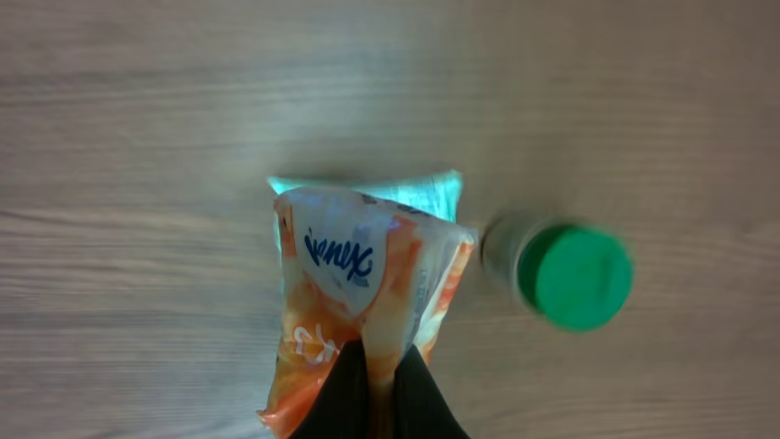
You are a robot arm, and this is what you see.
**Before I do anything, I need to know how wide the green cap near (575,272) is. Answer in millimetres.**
68 mm

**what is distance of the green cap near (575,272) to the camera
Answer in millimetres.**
237 mm

